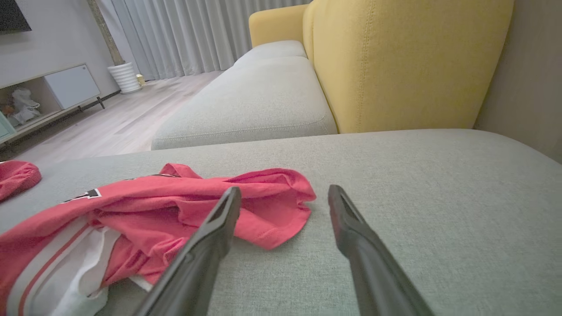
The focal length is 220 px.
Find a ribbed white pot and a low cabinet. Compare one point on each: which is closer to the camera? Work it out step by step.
Ribbed white pot: at (125, 76), depth ≈ 289.3 cm
Low cabinet: at (53, 96), depth ≈ 191.2 cm
Comparison: 191.2 < 289.3
Answer: low cabinet
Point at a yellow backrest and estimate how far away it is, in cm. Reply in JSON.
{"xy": [408, 62], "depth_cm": 42.8}
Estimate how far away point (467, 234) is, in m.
0.21
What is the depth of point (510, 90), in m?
0.42
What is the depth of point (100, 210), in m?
0.20
